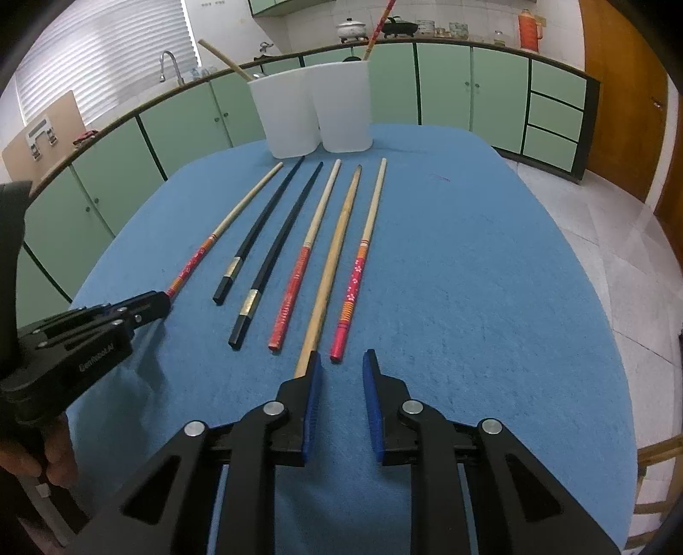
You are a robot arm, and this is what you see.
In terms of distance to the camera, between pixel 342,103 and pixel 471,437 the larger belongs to pixel 342,103.
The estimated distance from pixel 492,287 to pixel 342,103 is 260mm.
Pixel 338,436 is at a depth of 107mm.
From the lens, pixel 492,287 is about 146mm away.
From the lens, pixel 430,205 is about 209mm away.
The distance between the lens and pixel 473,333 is 129mm.
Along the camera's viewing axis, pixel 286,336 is 147mm out.
